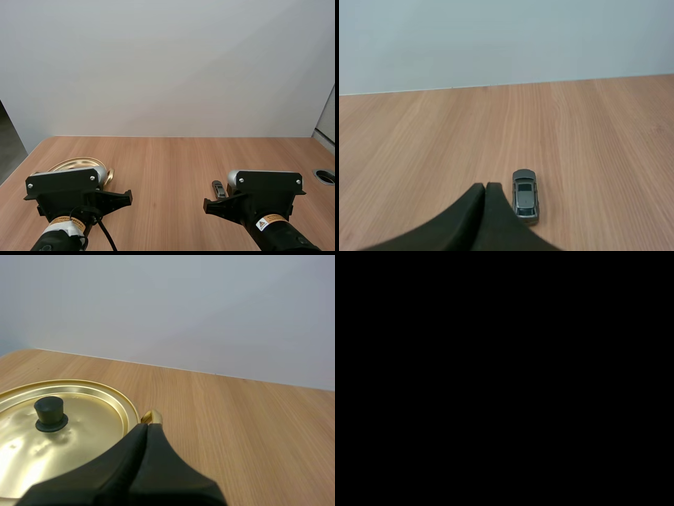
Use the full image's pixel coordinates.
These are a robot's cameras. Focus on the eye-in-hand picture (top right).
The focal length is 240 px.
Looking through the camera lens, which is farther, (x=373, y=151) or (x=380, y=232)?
(x=373, y=151)

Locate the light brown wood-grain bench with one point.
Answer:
[610,137]

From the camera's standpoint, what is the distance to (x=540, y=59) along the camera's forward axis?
447 millimetres

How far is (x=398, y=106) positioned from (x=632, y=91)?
0.431m

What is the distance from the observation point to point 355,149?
0.368 m

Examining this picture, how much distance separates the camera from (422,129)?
0.390 metres

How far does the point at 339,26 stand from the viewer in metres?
0.441

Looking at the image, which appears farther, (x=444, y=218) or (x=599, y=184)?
(x=599, y=184)

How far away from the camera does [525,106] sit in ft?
1.337

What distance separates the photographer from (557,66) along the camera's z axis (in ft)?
1.488

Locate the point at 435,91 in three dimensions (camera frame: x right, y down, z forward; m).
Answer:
(-0.147, -0.071, 0.498)

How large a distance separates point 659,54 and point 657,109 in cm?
13.5

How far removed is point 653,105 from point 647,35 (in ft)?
0.436

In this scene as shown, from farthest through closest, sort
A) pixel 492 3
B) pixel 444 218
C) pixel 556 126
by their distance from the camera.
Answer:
pixel 492 3
pixel 556 126
pixel 444 218

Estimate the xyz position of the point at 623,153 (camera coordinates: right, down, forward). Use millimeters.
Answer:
(148, 35, 293)

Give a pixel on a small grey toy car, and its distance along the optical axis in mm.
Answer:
[526,203], 226 mm

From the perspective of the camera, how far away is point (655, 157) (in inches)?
11.06

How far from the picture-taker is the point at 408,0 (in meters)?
0.403

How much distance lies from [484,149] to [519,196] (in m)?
0.113
